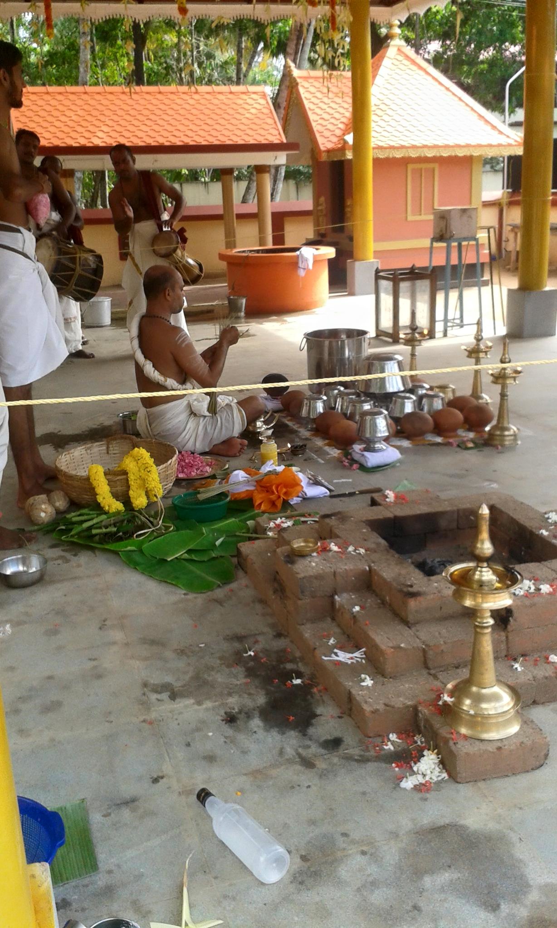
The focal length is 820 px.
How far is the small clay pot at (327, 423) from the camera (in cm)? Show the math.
Endpoints: (316, 432), (337, 412)
Actual size ≈ 20.8 cm
Size in pixels = sqrt((337 - 316)^2 + (432 - 412)^2) = 29 px
Depth = focal length * actual size / size in pixels = 820 * 20.8 / 29 = 588.1 cm
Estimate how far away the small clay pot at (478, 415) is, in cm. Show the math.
Endpoints: (463, 415), (493, 415)
Actual size ≈ 22.0 cm
Size in pixels = 493 - 463 = 30 px
Depth = focal length * actual size / size in pixels = 820 * 22.0 / 30 = 601.3 cm
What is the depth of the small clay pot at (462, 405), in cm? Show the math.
Endpoints: (446, 404), (478, 404)
Actual size ≈ 23.0 cm
Size in pixels = 478 - 446 = 32 px
Depth = focal length * actual size / size in pixels = 820 * 23.0 / 32 = 589.4 cm
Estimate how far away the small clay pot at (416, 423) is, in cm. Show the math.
Endpoints: (399, 425), (433, 425)
Actual size ≈ 24.3 cm
Size in pixels = 433 - 399 = 34 px
Depth = focal length * actual size / size in pixels = 820 * 24.3 / 34 = 586.1 cm
